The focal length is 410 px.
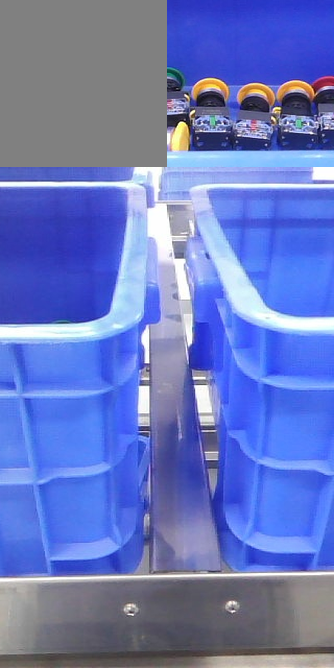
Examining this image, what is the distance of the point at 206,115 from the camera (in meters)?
0.373

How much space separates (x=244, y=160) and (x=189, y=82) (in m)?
0.326

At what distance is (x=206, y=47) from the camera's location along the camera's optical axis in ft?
1.438

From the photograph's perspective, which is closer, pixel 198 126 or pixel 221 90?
pixel 198 126

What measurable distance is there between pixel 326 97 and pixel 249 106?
78 millimetres

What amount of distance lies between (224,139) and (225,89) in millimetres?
68

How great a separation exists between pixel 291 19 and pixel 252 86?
0.082m

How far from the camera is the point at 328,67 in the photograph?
0.460 meters

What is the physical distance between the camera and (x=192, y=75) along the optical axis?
455 mm

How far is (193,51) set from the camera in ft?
1.442

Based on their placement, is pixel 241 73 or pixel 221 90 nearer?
pixel 221 90

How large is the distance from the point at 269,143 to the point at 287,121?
0.088 feet

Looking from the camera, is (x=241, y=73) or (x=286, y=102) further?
(x=241, y=73)

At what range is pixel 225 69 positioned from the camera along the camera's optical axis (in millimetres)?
453

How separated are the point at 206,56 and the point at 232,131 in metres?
0.110

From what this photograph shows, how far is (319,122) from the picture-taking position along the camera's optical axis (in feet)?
1.243

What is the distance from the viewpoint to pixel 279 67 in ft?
1.496

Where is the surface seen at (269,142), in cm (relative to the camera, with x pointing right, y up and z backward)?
(1.7, -5.2, -35.8)

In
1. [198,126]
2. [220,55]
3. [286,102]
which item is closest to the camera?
[198,126]

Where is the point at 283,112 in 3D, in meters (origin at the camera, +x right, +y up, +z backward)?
(0.031, -0.027, -0.382)

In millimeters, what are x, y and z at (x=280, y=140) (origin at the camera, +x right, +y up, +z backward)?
(27, -51, -366)

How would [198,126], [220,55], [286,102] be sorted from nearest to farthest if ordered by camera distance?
1. [198,126]
2. [286,102]
3. [220,55]

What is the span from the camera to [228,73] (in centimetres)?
45.5
